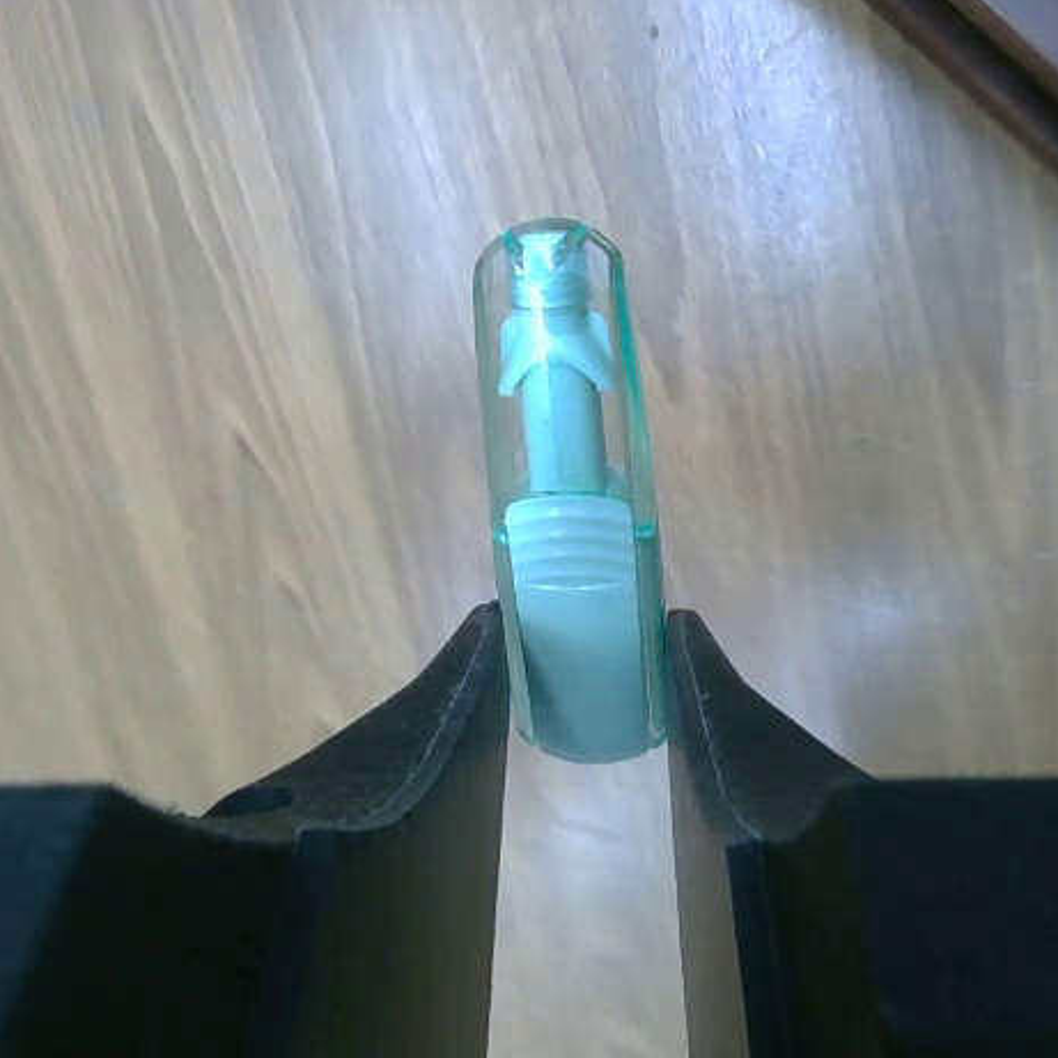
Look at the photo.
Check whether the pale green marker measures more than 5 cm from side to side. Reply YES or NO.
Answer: NO
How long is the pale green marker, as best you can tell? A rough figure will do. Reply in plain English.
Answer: About 8 cm.
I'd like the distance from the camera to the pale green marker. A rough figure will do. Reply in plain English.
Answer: Around 13 cm.
